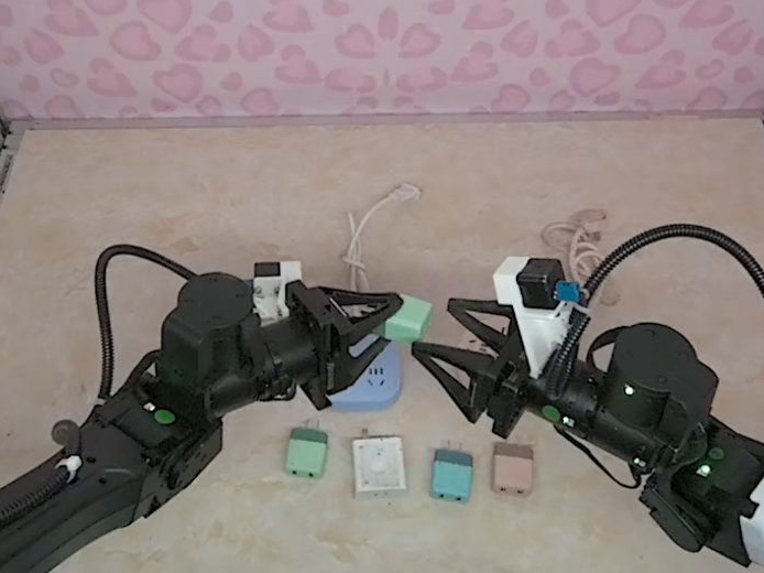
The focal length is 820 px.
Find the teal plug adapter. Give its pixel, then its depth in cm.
(451, 477), 87.2 cm
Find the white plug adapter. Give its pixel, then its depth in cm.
(381, 467), 87.1 cm
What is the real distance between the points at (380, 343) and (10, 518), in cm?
34.6
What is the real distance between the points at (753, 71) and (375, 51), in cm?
55.9
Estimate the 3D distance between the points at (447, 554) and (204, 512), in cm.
25.8
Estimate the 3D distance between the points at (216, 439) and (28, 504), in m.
0.156
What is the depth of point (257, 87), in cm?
122.8
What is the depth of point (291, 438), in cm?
89.9
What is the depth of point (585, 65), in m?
1.201
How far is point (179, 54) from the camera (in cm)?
117.4
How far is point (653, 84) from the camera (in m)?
1.225
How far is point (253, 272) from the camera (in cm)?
77.8
